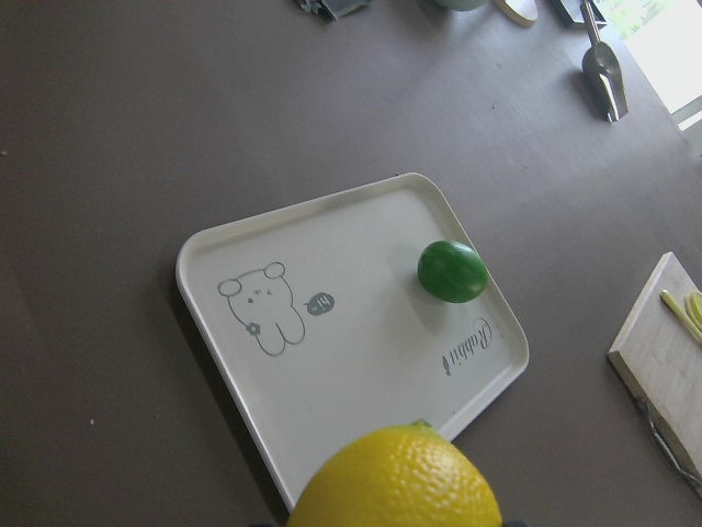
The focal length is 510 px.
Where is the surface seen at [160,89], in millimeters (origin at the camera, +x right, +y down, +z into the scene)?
(-152, -141, 407)

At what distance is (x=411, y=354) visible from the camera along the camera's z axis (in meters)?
0.440

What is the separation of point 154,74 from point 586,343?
538 mm

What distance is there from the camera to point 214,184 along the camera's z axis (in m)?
0.399

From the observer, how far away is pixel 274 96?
47.8cm

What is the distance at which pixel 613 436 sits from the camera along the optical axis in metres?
0.558

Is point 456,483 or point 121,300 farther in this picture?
point 121,300

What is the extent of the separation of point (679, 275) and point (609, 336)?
295mm

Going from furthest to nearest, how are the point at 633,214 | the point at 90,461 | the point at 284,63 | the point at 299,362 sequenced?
the point at 633,214
the point at 284,63
the point at 299,362
the point at 90,461

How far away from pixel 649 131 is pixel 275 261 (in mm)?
1006

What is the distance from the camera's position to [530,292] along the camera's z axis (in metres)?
0.583

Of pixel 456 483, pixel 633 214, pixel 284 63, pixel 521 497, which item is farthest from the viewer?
pixel 633 214

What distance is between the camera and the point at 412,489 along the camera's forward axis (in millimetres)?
131

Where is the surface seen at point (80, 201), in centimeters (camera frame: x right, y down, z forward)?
(-17.8, -4.3, 33.4)

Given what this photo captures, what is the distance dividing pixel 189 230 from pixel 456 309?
0.862ft

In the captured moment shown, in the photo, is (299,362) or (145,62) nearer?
(299,362)

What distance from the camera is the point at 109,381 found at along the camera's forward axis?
0.300 meters

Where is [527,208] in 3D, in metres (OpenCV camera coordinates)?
(0.226, -0.075, 0.656)

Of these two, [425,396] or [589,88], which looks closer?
[425,396]

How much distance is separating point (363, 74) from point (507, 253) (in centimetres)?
26.1

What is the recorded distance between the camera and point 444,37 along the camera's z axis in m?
0.721

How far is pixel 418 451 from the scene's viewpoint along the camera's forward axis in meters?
0.142

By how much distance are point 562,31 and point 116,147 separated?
961 mm
